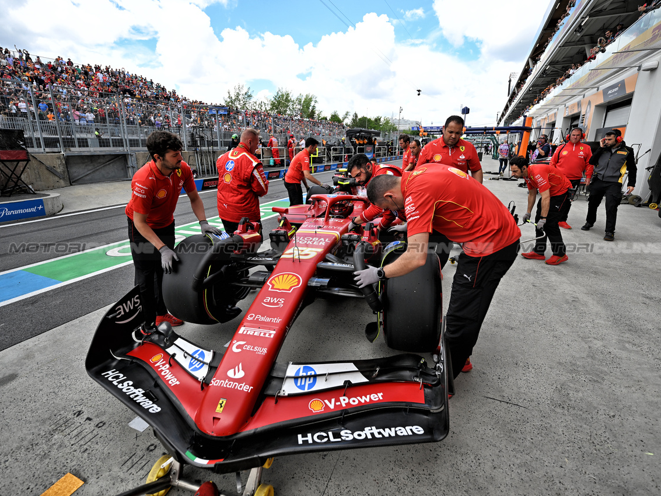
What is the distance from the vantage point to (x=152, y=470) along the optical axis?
1793 millimetres

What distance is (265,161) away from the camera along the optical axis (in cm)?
1777

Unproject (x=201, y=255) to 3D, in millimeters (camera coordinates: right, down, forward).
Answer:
(-1087, 61, 2879)

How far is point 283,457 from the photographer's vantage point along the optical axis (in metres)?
1.99

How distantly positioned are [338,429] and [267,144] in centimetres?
1808

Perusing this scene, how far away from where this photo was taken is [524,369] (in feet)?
8.90

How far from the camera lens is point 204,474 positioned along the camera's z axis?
1.84 m

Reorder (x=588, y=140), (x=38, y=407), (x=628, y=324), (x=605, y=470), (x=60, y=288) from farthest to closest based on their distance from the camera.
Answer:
(x=588, y=140) → (x=60, y=288) → (x=628, y=324) → (x=38, y=407) → (x=605, y=470)

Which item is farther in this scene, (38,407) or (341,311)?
(341,311)

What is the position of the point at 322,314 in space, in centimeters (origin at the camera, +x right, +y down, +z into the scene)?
(-9, 71, 363)

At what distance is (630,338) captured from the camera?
3118mm

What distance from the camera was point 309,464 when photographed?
6.27 feet

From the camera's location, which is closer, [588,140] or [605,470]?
[605,470]

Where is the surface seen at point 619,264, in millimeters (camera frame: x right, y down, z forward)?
(4361, 241, 5048)

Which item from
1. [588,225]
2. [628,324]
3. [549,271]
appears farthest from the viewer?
[588,225]

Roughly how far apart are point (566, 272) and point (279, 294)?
4.45 m

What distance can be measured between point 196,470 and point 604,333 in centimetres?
365

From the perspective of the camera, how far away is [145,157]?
1288 centimetres

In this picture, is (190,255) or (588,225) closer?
(190,255)

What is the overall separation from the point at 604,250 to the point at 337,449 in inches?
247

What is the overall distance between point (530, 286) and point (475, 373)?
2.27 m

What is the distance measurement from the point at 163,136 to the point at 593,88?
18579mm

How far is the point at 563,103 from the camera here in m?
21.0
